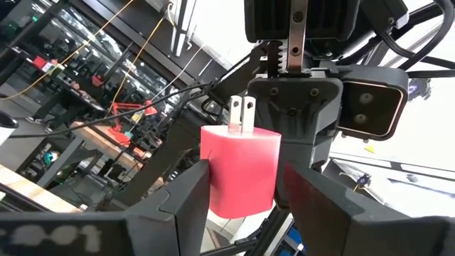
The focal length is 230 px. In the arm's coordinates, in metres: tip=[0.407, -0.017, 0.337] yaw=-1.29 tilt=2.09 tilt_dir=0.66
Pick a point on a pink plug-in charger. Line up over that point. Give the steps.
Pink plug-in charger: at (240, 171)
Going straight down, the gripper lands at: (250, 170)
Error right in the image: about -0.003 m
Error up in the image: about -0.006 m
Image right, in the arm's axes = (cos(yaw), sin(yaw)) = (cos(-1.29), sin(-1.29)) = (0.277, -0.961)
Image up, in the arm's axes = (-sin(yaw), cos(yaw)) = (0.961, 0.277)
Move = error right * image right + error up * image up = -0.003 * (0.277, -0.961) + (-0.006) * (0.961, 0.277) = (-0.007, 0.001) m
Goal = tip + move = (0.407, -0.017) + (-0.007, 0.001) = (0.400, -0.016) m
Length of the move = sqrt((-0.007)^2 + 0.001^2) = 0.007 m
Lined up already (within 0.02 m)? 0.007 < 0.02, so yes
